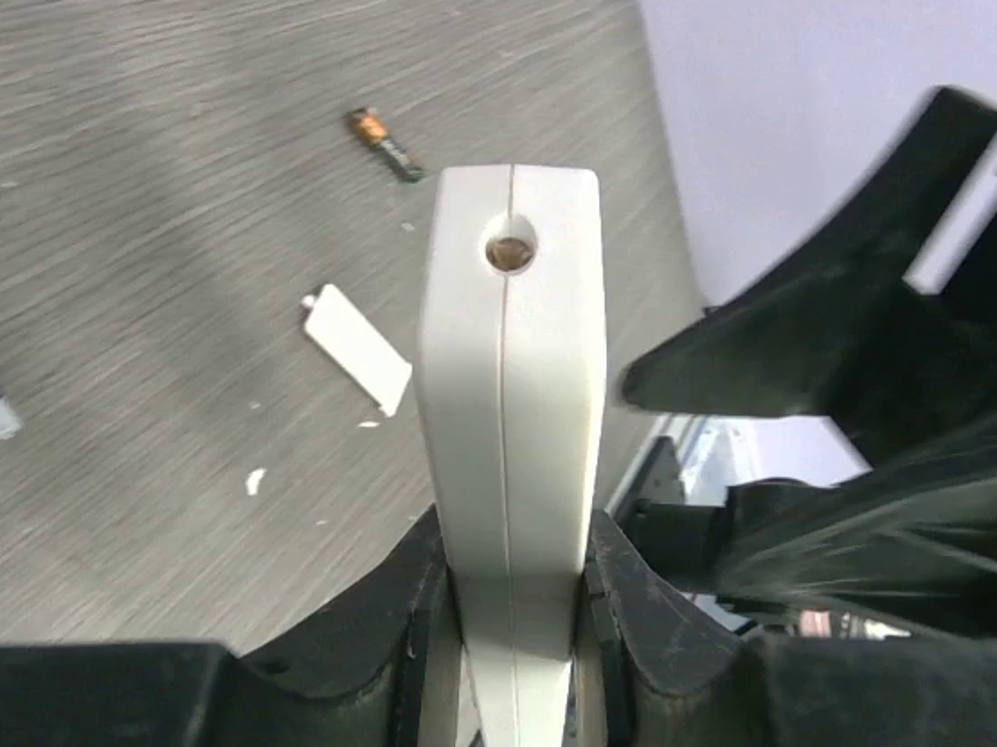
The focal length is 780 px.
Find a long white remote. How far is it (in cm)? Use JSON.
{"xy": [513, 308], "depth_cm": 8.2}
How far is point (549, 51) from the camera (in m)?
0.485
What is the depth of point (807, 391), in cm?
23.4
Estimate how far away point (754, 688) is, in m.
0.039
